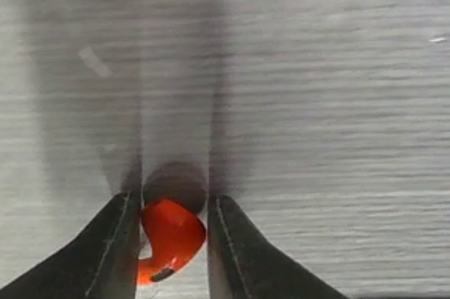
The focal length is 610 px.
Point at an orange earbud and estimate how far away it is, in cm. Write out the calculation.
Location: (177, 233)
Opposite edges: (170, 275), (175, 202)
Size in the image = sqrt((175 - 170)**2 + (275 - 202)**2) = 73 px
Actual size ~ 1.9 cm
Depth = focal length * actual size / size in the image = 610 * 1.9 / 73 = 15.9 cm
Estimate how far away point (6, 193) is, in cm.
14.8
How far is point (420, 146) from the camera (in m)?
0.14
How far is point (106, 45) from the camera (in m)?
0.12
